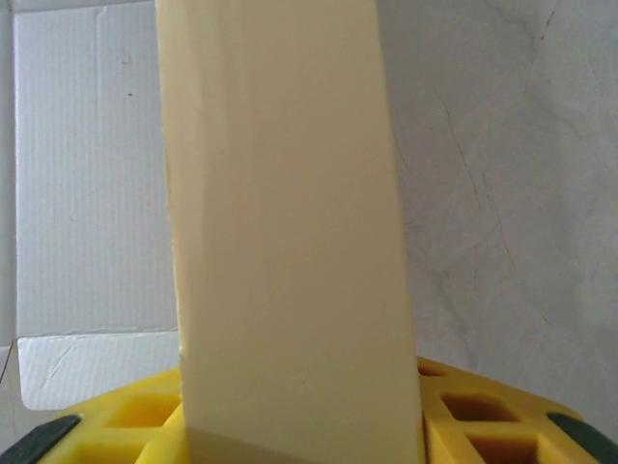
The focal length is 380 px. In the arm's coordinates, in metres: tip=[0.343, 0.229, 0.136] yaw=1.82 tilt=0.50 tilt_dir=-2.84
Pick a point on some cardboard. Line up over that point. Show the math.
Cardboard: pixel (299, 357)
Going straight down, the gripper lands at: (310, 376)
Gap right in the image ≈ 0.000 m
Gap up in the image ≈ 0.015 m
Image right, in the arm's axes = (cos(yaw), sin(yaw)) = (cos(1.82), sin(1.82)) = (-0.247, 0.969)
Image up, in the arm's axes = (-sin(yaw), cos(yaw)) = (-0.969, -0.247)
Move = gap right × image right + gap up × image up = 0.000 × (-0.247, 0.969) + 0.015 × (-0.969, -0.247) = (-0.015, -0.004) m
Target = tip + move = (0.343, 0.229) + (-0.015, -0.004) = (0.328, 0.225) m
Distance to move = √((-0.015)² + (-0.004)²) = 0.016 m
Lined up already (within 0.02 m)? 0.016 < 0.02, so yes
